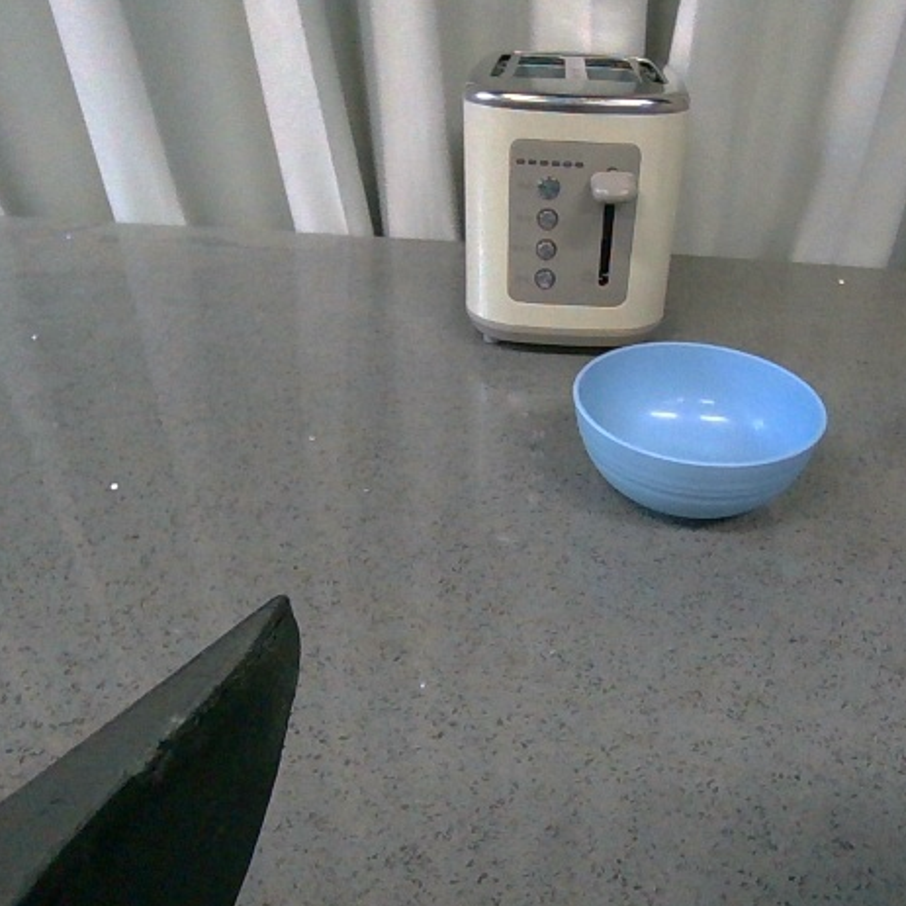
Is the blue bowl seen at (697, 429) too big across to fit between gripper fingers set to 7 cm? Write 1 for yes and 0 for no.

1

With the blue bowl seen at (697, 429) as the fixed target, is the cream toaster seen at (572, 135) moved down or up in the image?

down

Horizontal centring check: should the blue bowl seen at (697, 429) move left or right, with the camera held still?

left

